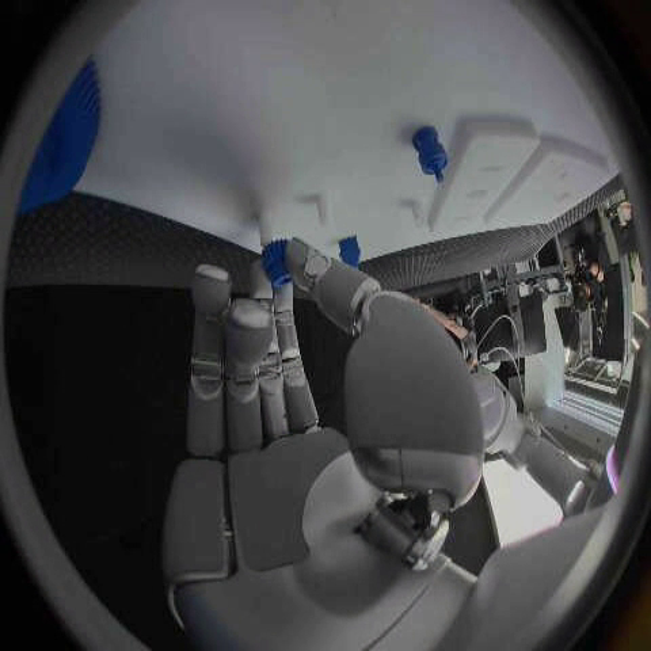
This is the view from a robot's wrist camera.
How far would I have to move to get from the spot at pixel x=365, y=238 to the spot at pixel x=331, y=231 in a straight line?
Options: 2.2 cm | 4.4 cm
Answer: 4.4 cm
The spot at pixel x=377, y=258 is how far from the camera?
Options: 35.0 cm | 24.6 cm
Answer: 24.6 cm
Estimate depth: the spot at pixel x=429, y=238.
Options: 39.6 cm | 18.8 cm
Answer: 18.8 cm
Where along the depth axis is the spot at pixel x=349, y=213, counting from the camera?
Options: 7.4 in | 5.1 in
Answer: 5.1 in
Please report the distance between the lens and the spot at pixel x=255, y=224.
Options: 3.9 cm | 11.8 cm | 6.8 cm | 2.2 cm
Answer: 11.8 cm
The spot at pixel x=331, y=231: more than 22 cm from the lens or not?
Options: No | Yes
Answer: No
